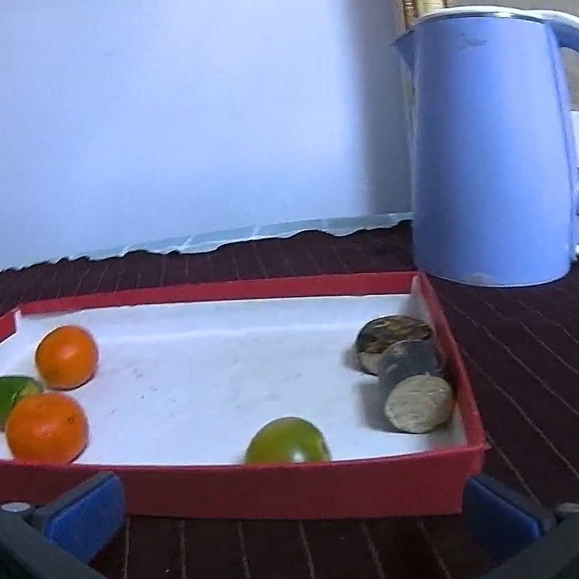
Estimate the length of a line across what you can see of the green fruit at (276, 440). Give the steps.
Physical size ≈ 2.9 cm
Opposite edges: (250, 442), (324, 439)
Apparent size = sqrt((324 - 250)^2 + (442 - 439)^2) = 74 px
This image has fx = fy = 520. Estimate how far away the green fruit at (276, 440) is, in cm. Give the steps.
Depth = focal length * physical size / apparent size = 520 * 2.9 / 74 = 20.4 cm
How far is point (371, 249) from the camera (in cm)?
51.7
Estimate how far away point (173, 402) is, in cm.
28.8
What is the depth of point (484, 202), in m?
0.38
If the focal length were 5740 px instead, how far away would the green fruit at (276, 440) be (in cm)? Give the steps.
Depth = focal length * physical size / apparent size = 5740 * 2.9 / 74 = 224.9 cm
